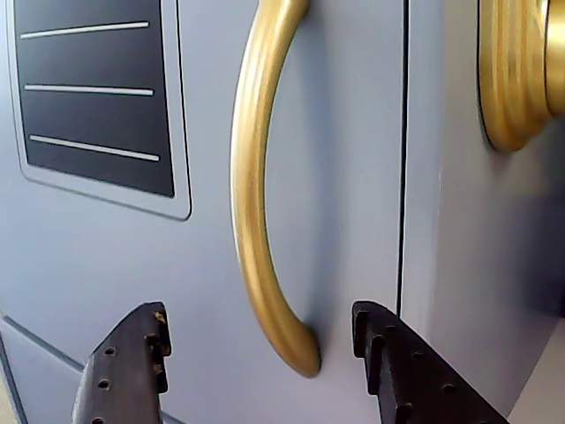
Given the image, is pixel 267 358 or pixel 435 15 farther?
pixel 267 358

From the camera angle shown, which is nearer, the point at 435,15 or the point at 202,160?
the point at 435,15

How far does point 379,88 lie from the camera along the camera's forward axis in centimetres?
15.5

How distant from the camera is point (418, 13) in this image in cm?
14.1

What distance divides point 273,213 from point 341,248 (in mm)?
26

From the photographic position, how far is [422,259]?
0.167 meters

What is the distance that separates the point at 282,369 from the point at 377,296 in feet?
0.172

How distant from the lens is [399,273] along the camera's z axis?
17.1 cm

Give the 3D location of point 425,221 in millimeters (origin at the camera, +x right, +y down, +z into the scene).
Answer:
(35, 3, 162)

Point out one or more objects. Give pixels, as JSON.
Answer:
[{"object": "upright gold handle", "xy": [251, 203]}]

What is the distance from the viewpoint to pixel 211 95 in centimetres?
18.8

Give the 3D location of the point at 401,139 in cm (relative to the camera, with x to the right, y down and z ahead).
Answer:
(2.7, -1.9, 15.6)

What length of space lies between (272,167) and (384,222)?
0.133ft

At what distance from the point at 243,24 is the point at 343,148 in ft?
0.159

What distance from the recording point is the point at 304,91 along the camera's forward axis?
16.8cm

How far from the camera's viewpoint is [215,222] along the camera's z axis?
20.2cm

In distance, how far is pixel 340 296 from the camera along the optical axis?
183 millimetres
